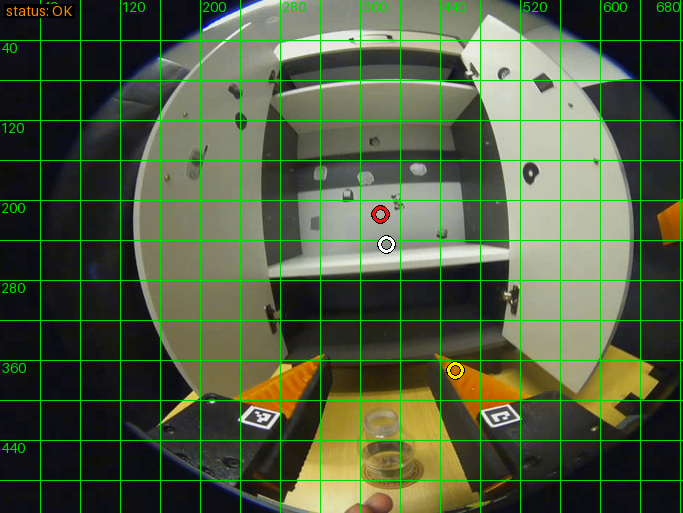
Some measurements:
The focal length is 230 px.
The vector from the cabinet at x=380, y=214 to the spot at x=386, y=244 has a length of 10 centimetres.
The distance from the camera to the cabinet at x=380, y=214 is 63 centimetres.
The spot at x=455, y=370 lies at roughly 11 centimetres from the camera.
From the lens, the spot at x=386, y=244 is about 64 centimetres away.
